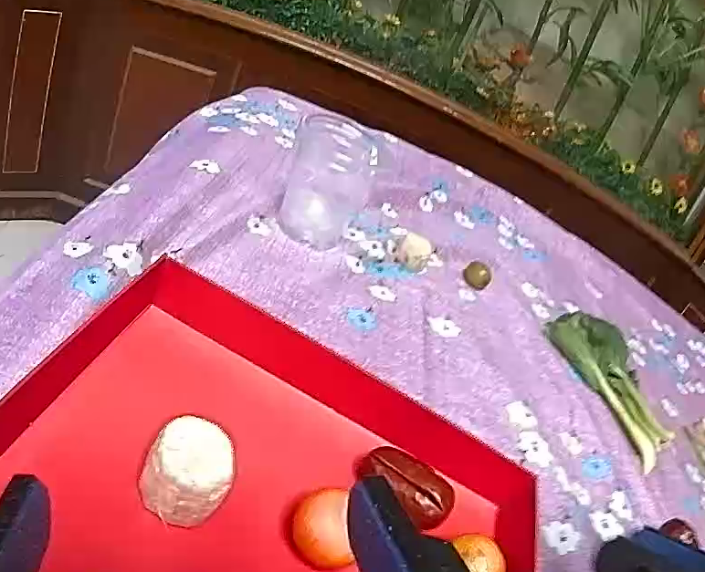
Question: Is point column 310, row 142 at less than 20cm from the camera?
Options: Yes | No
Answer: No

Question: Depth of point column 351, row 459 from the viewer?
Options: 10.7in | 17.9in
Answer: 10.7in

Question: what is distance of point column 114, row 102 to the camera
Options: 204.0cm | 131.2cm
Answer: 131.2cm

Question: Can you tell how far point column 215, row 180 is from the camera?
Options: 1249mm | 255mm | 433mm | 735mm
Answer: 433mm

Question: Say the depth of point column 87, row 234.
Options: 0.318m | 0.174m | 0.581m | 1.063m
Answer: 0.318m

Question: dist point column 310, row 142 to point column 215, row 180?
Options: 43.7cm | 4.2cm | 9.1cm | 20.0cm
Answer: 9.1cm

